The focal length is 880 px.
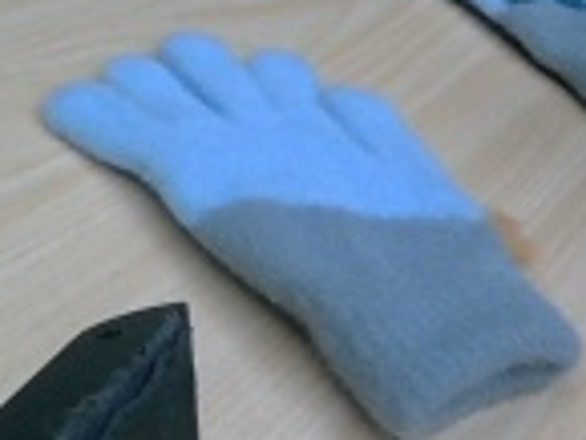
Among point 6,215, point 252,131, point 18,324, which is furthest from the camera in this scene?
point 252,131

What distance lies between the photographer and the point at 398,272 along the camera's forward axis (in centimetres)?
18.6

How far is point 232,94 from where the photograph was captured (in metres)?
0.232

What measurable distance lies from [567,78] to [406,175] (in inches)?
4.20

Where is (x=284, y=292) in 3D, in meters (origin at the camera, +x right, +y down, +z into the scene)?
(-0.001, 0.015, 0.181)

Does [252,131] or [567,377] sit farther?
[252,131]

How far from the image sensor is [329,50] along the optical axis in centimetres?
27.9

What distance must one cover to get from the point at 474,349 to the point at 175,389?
9.2 cm

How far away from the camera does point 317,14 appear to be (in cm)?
29.4

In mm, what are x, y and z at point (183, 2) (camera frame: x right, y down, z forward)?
(-31, -65, 280)

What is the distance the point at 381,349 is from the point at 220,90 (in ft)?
0.307

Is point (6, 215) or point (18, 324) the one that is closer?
point (18, 324)

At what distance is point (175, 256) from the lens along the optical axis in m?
0.198

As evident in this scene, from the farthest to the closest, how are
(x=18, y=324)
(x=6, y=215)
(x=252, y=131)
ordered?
(x=252, y=131) > (x=6, y=215) > (x=18, y=324)

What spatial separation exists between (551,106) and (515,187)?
0.173 ft

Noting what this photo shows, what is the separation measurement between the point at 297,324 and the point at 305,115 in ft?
0.213

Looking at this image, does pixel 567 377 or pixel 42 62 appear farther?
pixel 42 62

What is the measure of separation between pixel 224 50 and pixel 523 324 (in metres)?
0.115

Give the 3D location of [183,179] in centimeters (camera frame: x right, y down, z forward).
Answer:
(-2.3, -0.9, 20.2)

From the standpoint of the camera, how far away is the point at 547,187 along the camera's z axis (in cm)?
25.1

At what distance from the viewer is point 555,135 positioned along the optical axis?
27.3 cm

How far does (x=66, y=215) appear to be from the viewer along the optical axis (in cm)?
20.1

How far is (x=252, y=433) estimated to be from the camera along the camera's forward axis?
0.167 metres
